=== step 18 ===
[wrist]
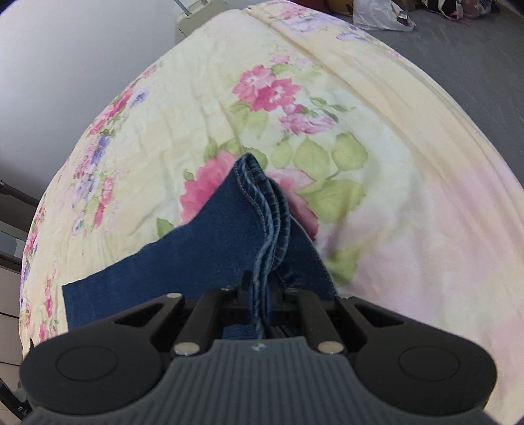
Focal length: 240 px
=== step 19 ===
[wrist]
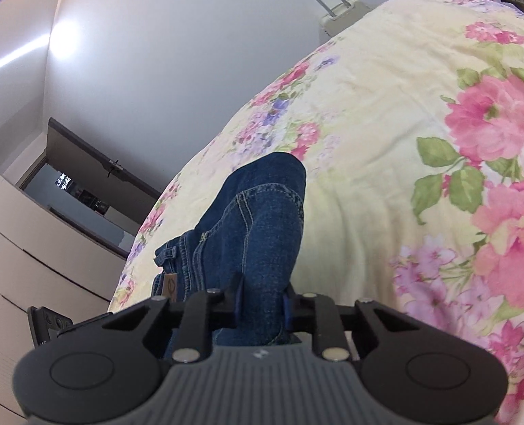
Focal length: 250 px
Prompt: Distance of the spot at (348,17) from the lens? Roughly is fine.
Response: I'd say 1.28 m.

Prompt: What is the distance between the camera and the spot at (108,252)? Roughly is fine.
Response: 2.02 m, roughly.

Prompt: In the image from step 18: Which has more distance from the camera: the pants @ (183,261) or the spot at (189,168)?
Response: The more distant is the spot at (189,168).

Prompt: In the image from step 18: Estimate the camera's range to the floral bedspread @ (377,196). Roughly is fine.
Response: The depth is 0.22 m.

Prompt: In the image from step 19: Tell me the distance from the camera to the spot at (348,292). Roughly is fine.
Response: Estimated at 0.24 m.

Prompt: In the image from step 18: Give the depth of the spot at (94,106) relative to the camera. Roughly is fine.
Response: It's roughly 1.63 m from the lens.

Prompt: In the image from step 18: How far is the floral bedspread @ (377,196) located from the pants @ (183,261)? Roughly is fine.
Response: roughly 0.21 m

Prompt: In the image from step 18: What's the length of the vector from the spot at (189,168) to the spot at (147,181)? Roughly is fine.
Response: Around 0.10 m, point to point.

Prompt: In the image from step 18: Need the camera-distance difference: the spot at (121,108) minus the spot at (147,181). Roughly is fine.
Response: That's about 0.27 m.

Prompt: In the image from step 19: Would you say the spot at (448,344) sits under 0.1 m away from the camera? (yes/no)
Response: Yes.

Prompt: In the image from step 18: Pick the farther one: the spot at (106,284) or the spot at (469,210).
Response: It's the spot at (106,284).

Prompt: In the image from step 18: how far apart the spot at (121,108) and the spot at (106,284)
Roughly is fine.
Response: The distance is about 0.63 m.

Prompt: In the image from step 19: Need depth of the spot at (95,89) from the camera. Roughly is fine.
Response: Close to 1.99 m.

